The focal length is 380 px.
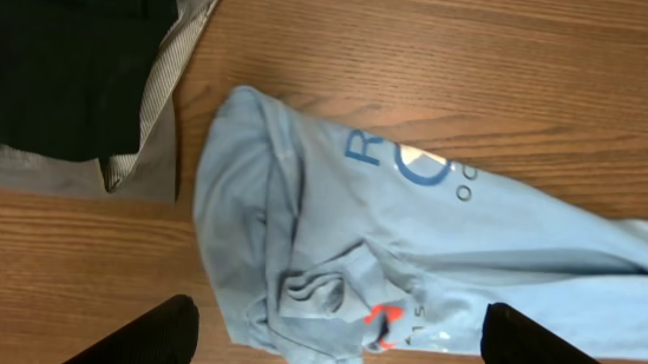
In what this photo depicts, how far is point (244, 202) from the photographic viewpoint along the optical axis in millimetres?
336

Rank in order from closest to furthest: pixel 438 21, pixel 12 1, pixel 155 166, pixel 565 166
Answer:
pixel 12 1, pixel 155 166, pixel 438 21, pixel 565 166

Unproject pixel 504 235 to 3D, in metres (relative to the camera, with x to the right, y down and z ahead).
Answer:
(0.177, 0.052, 0.367)

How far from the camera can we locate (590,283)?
36.7 cm

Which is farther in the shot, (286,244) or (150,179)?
(286,244)

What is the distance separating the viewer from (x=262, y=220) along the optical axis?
34.2 centimetres

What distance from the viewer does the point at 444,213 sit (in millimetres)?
360

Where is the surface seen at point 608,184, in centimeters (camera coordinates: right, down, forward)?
(28.4, 0.2, 36.6)

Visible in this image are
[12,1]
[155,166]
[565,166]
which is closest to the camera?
[12,1]

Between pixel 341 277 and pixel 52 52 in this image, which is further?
pixel 341 277

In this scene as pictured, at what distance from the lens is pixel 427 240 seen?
14.29 inches

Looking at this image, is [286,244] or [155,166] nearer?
[155,166]

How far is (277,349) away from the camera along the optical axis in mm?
352

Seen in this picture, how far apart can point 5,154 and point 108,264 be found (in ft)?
0.401

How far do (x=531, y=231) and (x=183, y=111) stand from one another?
34.4cm

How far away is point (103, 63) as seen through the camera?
0.221 meters

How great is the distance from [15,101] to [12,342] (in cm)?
25.2

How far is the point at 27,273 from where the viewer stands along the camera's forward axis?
13.52 inches

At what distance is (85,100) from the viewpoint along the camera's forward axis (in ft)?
0.749

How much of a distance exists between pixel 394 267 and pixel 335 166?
11.4 cm

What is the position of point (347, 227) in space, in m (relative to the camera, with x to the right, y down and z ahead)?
(0.022, 0.042, 0.349)

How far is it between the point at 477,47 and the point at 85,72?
0.303 metres

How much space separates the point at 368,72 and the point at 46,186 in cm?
27.3
